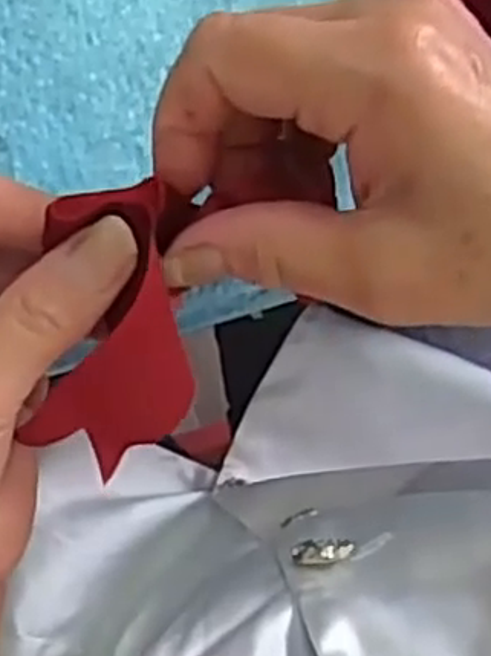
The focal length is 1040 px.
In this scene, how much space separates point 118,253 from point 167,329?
0.095ft

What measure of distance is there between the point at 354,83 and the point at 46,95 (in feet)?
0.53

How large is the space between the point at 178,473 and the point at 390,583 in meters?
0.19

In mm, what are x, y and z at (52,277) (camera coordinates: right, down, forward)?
(-50, -13, 266)

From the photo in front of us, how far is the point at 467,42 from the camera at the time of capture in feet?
0.80

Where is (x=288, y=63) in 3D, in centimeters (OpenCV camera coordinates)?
(0.9, -6.0, 24.1)

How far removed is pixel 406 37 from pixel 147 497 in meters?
0.26

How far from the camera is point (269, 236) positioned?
26.6cm

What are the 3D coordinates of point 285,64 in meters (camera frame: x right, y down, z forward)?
(0.009, -0.059, 0.242)

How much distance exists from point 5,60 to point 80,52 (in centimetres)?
2.6

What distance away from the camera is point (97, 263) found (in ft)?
0.88

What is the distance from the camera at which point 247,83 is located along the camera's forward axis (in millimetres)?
248

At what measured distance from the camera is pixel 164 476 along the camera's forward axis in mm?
457

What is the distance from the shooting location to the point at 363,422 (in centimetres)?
45.4

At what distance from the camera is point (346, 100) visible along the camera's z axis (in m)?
0.24

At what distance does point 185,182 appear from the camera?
27.7 cm

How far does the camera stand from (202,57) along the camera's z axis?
0.829 ft

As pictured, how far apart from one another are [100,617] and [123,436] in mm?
155
